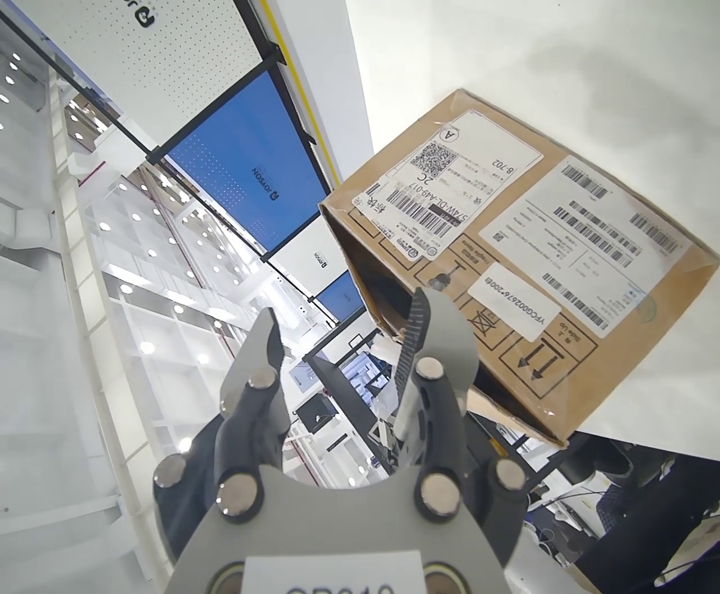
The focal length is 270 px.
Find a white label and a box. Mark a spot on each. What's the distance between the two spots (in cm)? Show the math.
White label: pixel (591, 244), depth: about 16.7 cm
Box: pixel (566, 275), depth: about 16.6 cm
Gap in the image plane: about 2.8 cm
Depth gap = 16.7 - 16.6 = 0.1 cm
Straight-line distance = sqrt(gap in the image plane^2 + depth gap^2) = sqrt(2.8^2 + 0.1^2) = 2.8 cm
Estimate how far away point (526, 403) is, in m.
0.153
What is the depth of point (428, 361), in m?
0.085
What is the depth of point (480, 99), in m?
0.222
